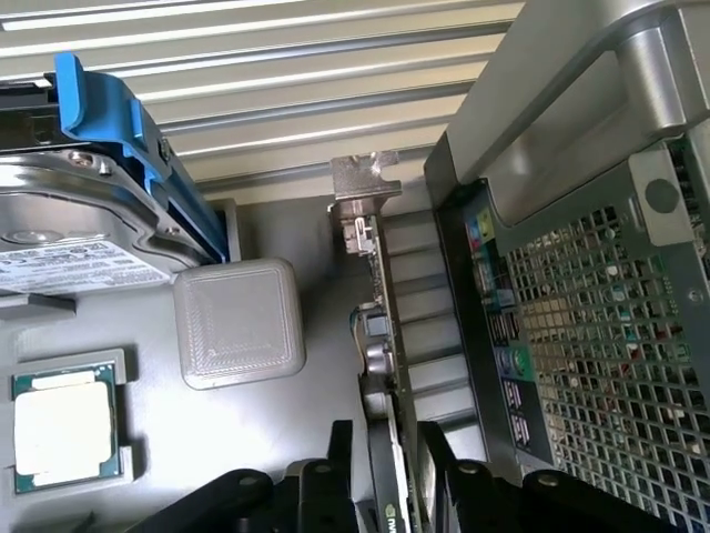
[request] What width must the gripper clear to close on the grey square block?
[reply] I'd estimate 1.1 in.
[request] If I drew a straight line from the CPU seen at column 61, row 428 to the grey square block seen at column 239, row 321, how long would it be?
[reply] Roughly 6.6 in in a straight line.
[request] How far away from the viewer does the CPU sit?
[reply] Approximately 8.2 in.
